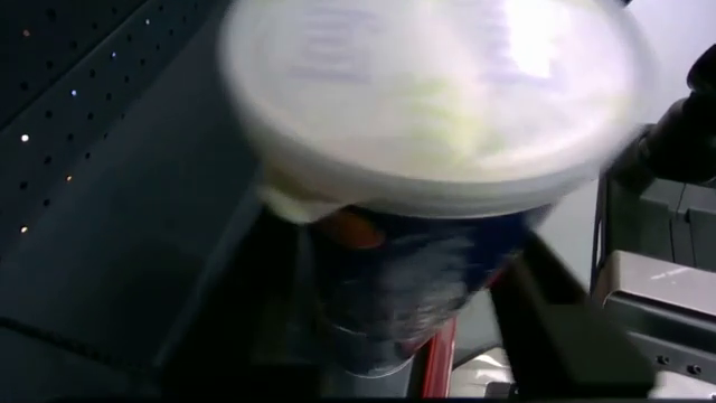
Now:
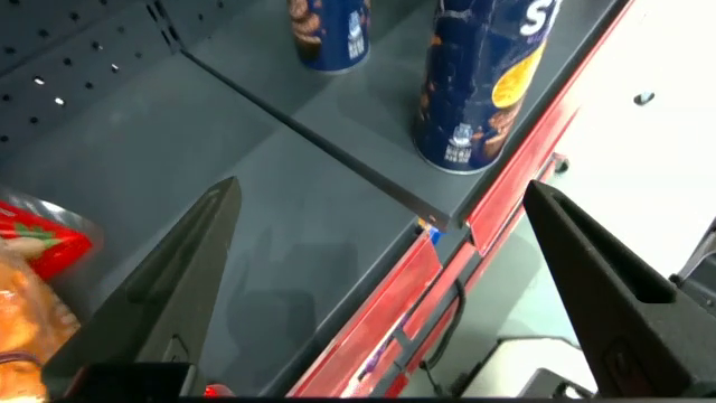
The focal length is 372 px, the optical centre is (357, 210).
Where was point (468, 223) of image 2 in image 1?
out of view
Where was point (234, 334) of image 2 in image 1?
out of view
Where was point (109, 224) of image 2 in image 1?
out of view
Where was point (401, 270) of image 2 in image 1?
out of view
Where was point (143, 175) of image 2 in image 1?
out of view
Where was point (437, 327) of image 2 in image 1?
hidden
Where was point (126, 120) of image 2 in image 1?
out of view
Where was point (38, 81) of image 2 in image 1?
out of view
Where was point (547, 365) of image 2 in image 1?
[493, 378]
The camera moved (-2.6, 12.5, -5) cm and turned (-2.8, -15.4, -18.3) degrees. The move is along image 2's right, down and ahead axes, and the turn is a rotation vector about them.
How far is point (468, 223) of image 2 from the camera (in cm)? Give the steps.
Match in image 1: out of view, so can't triangulate
Estimated depth ≈ 25.6 cm
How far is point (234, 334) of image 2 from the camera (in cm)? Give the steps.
Match in image 1: out of view, so can't triangulate
Estimated depth ≈ 21.2 cm
